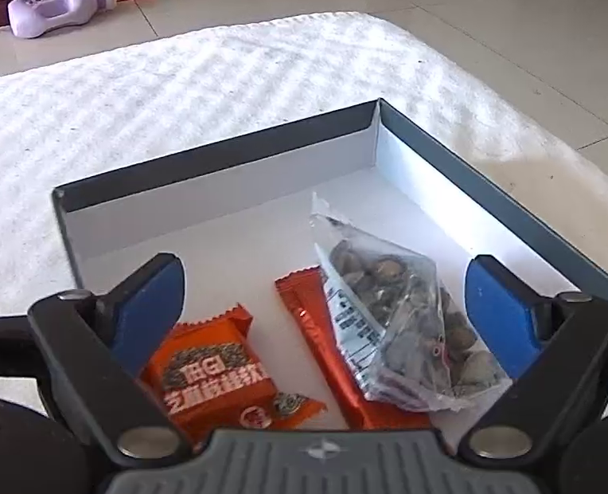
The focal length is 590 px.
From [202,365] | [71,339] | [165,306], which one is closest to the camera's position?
[71,339]

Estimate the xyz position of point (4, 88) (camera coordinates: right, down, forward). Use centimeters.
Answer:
(-23.6, -11.4, 41.1)

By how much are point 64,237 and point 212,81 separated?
20.3 centimetres

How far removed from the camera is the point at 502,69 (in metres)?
1.676

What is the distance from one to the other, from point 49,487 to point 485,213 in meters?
0.239

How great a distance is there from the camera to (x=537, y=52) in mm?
1787

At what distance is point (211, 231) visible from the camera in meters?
0.293

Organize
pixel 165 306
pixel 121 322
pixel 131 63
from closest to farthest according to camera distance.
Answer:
pixel 121 322 < pixel 165 306 < pixel 131 63

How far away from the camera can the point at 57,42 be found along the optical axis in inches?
65.85

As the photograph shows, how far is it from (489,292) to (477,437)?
0.061 meters

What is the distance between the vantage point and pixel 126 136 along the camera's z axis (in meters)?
0.361

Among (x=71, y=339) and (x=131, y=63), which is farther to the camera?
(x=131, y=63)

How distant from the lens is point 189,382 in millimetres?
211

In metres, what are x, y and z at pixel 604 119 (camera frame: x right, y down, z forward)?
(0.843, -0.326, 1.490)

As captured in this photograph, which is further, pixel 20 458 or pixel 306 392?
pixel 306 392

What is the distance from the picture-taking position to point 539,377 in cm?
7.6

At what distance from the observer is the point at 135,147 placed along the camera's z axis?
0.352m

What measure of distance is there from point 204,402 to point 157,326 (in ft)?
0.293

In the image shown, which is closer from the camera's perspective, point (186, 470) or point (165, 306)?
point (186, 470)

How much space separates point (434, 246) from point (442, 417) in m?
0.100

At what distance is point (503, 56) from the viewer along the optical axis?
68.93 inches

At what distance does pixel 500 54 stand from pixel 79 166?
1.715 meters

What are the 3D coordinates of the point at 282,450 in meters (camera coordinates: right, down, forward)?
(-0.002, 0.023, 0.065)
